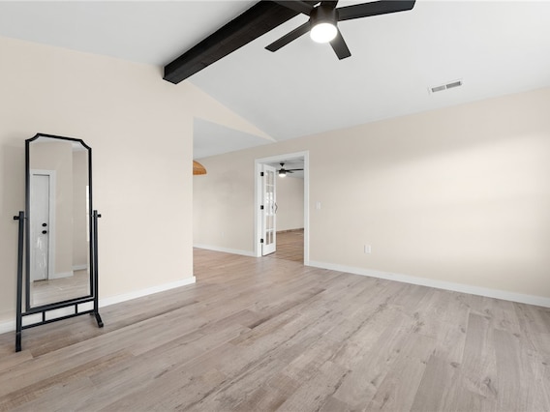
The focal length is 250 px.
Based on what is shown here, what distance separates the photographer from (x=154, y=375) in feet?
5.72

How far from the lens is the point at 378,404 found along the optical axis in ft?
4.71

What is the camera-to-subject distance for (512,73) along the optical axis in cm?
268

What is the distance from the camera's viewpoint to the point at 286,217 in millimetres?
10660

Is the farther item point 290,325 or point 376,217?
point 376,217

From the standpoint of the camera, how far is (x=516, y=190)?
9.51 ft

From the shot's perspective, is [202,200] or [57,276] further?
[202,200]

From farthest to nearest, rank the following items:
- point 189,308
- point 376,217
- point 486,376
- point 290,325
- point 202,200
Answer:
point 202,200 > point 376,217 > point 189,308 > point 290,325 > point 486,376

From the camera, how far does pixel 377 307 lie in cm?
284

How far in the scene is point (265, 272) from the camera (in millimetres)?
4333

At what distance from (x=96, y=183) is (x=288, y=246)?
4.98 meters

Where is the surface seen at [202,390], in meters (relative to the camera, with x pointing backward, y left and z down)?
(-1.60, 0.44, 1.14)

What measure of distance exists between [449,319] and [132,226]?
3688mm

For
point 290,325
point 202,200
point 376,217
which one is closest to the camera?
point 290,325

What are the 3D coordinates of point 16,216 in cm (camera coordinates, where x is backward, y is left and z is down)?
(-241, 232, 9)

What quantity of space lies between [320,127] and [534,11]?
9.14 ft

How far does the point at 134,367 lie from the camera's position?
6.01 ft

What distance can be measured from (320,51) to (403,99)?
137cm

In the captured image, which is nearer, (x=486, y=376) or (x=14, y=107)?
(x=486, y=376)

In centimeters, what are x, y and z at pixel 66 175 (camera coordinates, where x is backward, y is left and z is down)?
(-264, 207, -31)

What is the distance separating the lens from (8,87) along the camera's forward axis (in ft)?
8.05

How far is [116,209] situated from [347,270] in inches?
138

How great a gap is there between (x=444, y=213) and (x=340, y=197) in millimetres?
1589
